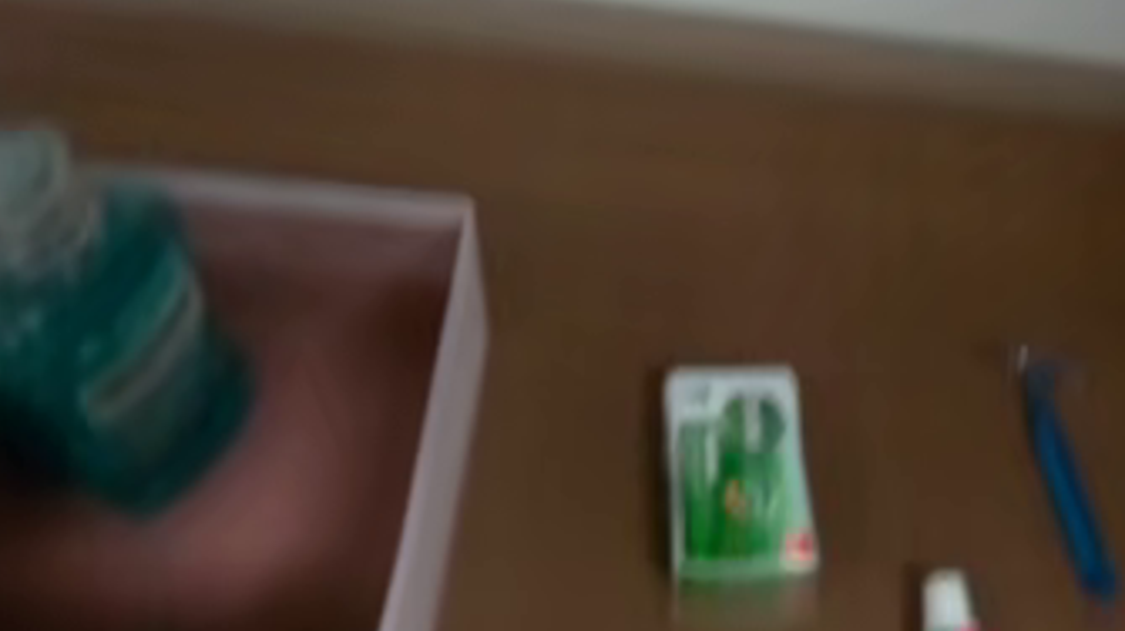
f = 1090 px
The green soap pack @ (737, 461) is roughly two inches across.
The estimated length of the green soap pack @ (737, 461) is four inches.
